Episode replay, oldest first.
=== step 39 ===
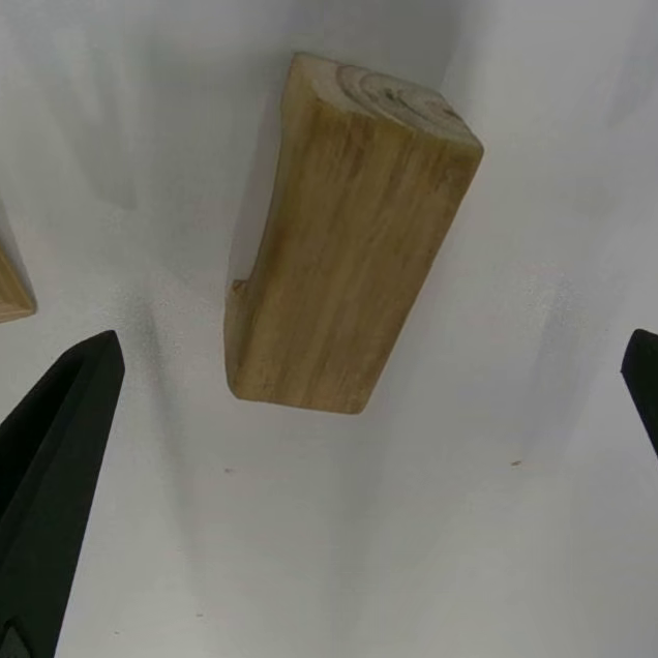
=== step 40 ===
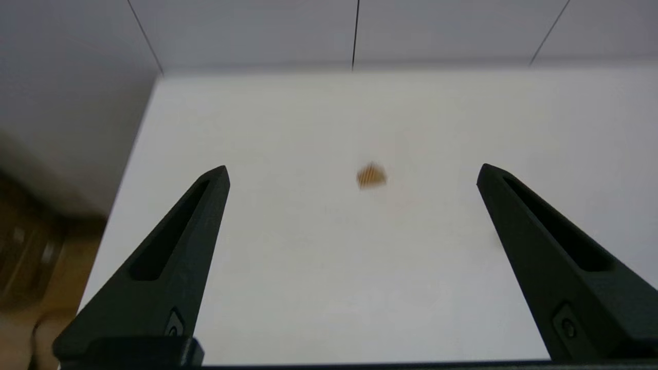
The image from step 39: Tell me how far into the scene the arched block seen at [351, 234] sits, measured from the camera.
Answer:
The arched block seen at [351, 234] sits about 11.4 cm away.
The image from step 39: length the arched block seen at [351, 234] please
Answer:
Best guess, 6.6 cm.
